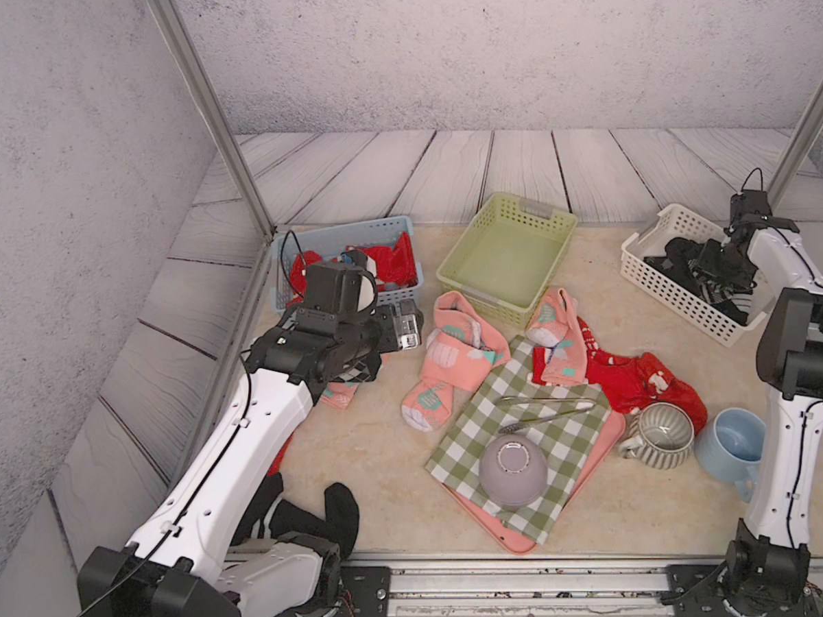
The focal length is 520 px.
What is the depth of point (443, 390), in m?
0.950
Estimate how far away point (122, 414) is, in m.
0.776
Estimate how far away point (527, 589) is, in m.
0.760
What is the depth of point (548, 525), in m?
0.796
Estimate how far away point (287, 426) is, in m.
0.503
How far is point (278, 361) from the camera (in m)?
0.530
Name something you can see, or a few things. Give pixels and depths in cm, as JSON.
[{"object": "striped ceramic mug", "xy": [661, 434], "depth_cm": 90.0}, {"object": "metal tongs", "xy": [568, 406], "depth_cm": 93.2}, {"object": "green checkered cloth", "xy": [566, 420], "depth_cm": 91.4}, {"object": "red sock", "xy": [627, 386], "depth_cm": 91.6}, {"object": "front aluminium rail", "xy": [463, 589], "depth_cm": 76.0}, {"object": "green plastic basket", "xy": [505, 251], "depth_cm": 119.6}]
